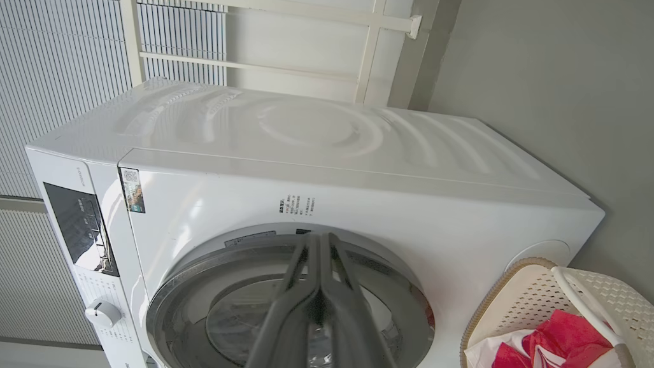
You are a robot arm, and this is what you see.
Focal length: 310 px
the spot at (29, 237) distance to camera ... 1812 millimeters
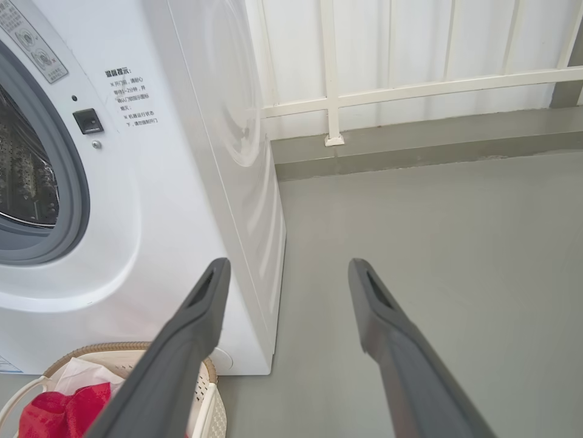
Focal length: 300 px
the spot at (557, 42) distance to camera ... 1130 millimeters
